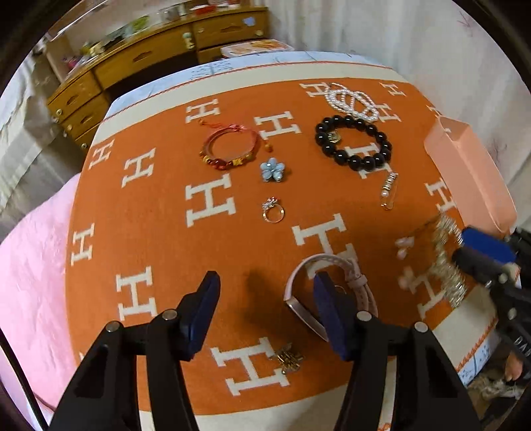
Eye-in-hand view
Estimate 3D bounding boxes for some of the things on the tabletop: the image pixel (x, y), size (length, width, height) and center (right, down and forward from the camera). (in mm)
1. blue flower hair clip: [271, 169]; [20, 17, 18]; [6, -38, 181] mm

